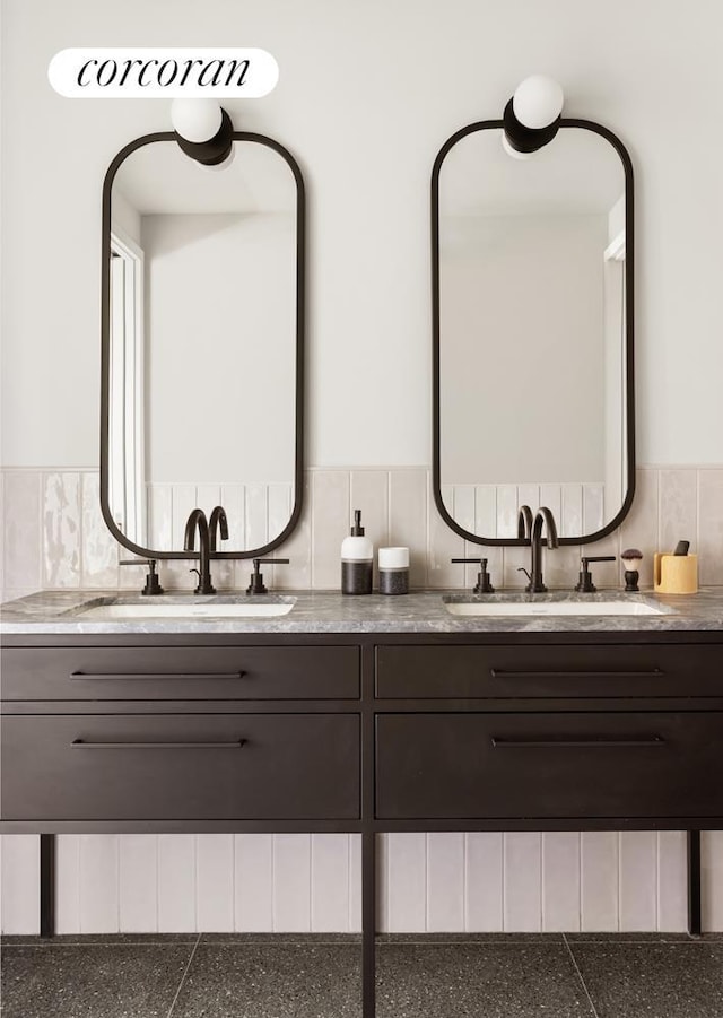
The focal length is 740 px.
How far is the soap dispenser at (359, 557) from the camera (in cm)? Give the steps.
Opposite edges: (357, 510), (357, 595)
True size ≈ 22.3 cm
Apparent size = 595 − 510 = 85 px
Distance from the camera = focal length × true size ÷ apparent size = 740 × 22.3 ÷ 85 = 194.1 cm
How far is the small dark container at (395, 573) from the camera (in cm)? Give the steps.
Opposite edges: (393, 546), (393, 595)
True size ≈ 12.6 cm
Apparent size = 595 − 546 = 49 px
Distance from the camera = focal length × true size ÷ apparent size = 740 × 12.6 ÷ 49 = 190.3 cm
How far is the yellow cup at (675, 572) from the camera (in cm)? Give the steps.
Opposite edges: (653, 574), (698, 574)
True size ≈ 11.6 cm
Apparent size = 698 − 653 = 45 px
Distance from the camera = focal length × true size ÷ apparent size = 740 × 11.6 ÷ 45 = 190.8 cm
